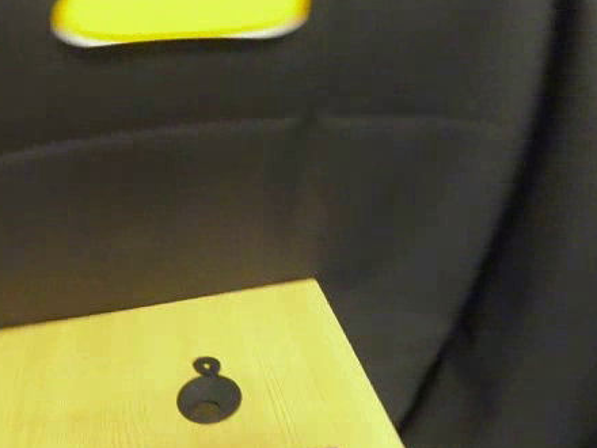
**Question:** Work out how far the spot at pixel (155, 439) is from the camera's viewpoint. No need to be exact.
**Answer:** 28 centimeters

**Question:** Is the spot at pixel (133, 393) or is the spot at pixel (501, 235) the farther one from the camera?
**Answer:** the spot at pixel (501, 235)

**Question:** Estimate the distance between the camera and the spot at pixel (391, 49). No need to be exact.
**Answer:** 31 centimeters

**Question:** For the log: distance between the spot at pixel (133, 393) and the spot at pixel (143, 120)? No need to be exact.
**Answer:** 25 centimeters

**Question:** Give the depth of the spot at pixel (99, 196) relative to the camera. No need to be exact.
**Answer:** 31 centimeters

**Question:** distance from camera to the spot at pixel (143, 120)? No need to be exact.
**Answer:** 28 centimeters

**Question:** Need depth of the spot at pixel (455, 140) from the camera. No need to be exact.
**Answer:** 39 centimeters

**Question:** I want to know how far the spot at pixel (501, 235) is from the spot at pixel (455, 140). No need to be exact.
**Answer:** 18 centimeters

